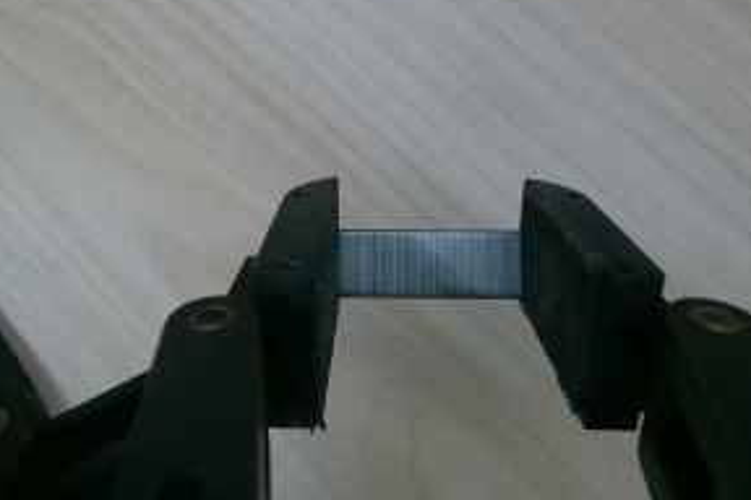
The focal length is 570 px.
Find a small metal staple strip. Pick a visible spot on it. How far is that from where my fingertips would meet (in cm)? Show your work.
Where the fingertips would meet: pixel (426, 233), depth ≈ 11.2 cm
Small metal staple strip: pixel (397, 264), depth ≈ 9.3 cm
Ahead = object depth - fingertip depth = 9.3 - 11.2 = -1.9 cm
Right of the fingertips ≈ -0.6 cm
Down from the fingertips ≈ 0.4 cm
Total distance = sqrt(ahead^2 + right^2 + down^2) = sqrt((-1.9)^2 + (-0.6)^2 + 0.4^2) = 2.0 cm
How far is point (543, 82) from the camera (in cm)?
16.5
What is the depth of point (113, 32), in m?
0.170
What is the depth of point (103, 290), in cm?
15.9
